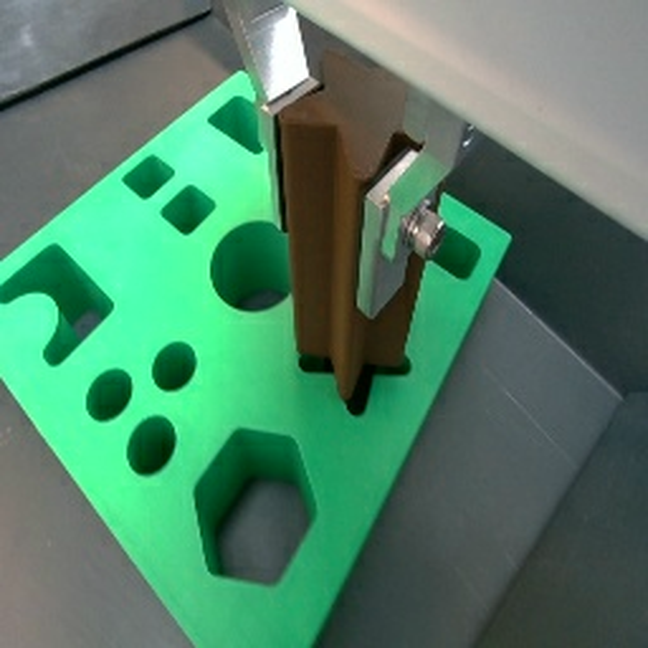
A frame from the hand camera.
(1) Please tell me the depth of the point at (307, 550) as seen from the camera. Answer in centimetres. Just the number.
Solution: 16.1
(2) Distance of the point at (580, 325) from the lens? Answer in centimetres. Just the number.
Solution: 25.6
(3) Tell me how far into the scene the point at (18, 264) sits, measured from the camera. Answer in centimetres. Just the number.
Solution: 22.5
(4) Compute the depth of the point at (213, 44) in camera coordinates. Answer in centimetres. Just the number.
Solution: 43.2
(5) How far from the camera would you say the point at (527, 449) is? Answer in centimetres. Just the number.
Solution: 23.4
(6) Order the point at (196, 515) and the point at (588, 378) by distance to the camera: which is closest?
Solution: point at (196, 515)
